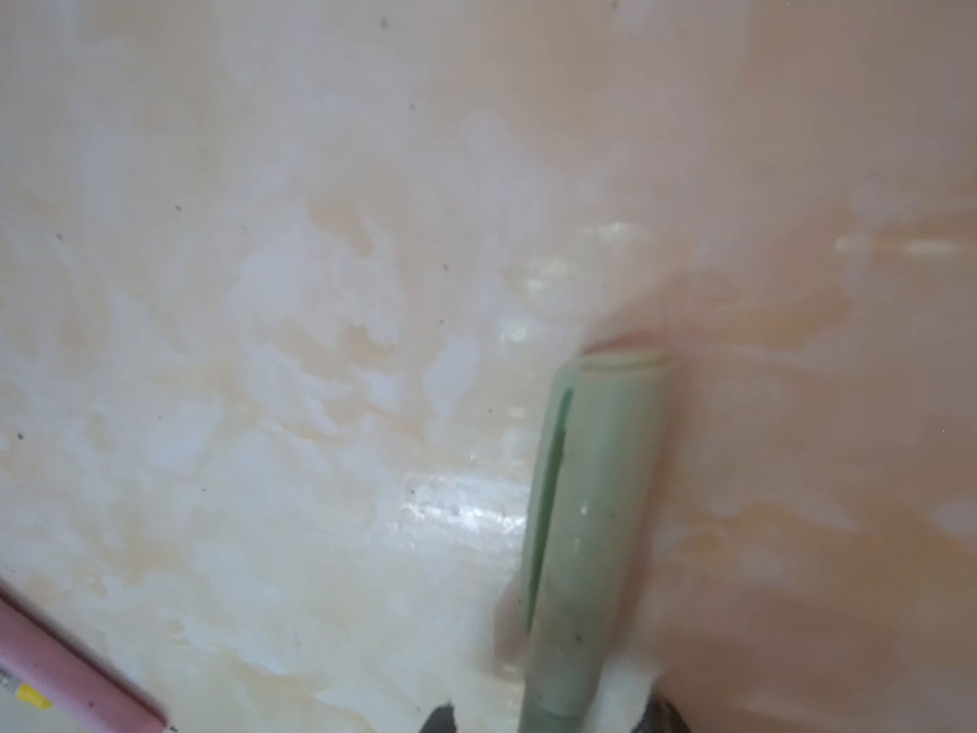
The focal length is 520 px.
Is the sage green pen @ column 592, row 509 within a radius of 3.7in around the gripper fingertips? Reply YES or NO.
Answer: YES.
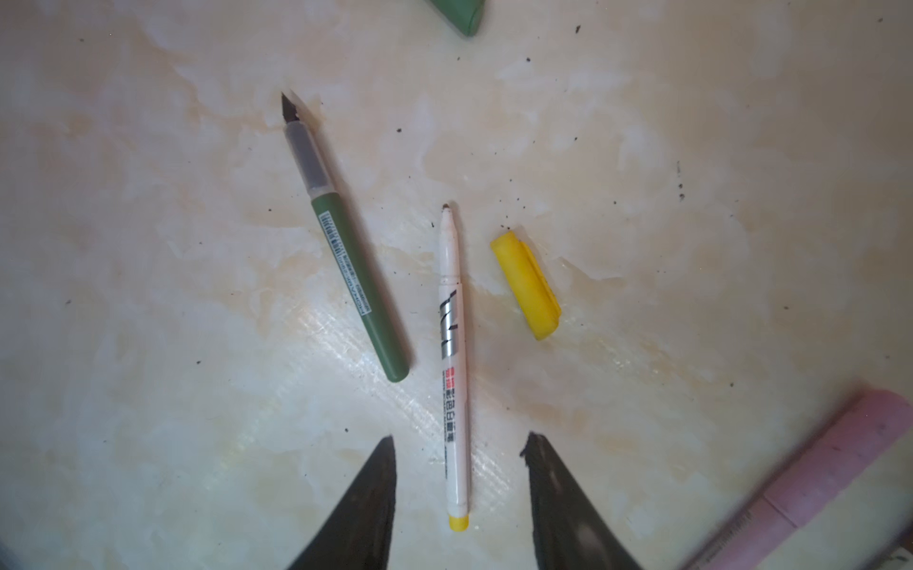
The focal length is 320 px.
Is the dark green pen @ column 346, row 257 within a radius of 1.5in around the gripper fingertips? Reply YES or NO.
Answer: NO.
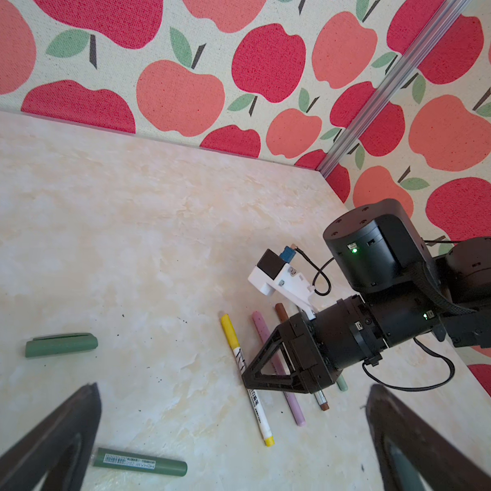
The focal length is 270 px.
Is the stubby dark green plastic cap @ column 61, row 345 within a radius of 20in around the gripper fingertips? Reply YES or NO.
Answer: YES.
